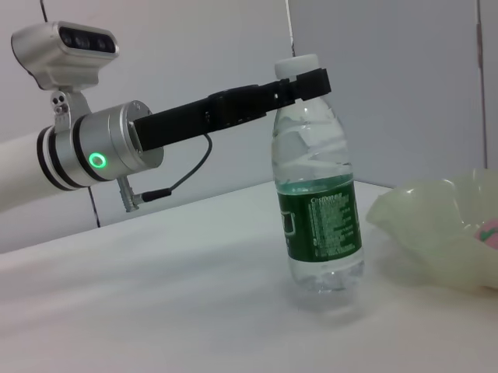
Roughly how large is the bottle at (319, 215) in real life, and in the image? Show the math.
Physical span ~ 15.0 cm
Endpoints: (300, 100), (332, 291)
Span in the image = sqrt((332 - 300)**2 + (291 - 100)**2) = 194 px
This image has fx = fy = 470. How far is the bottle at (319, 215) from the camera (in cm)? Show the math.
Depth = focal length * physical span / span in the image = 470 * 15.0 / 194 = 36.3 cm
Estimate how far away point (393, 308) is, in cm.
38.6
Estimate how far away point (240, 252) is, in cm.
56.3
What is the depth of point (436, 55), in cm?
57.5
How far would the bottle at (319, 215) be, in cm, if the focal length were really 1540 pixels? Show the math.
Depth = focal length * physical span / span in the image = 1540 * 15.0 / 194 = 119.1 cm
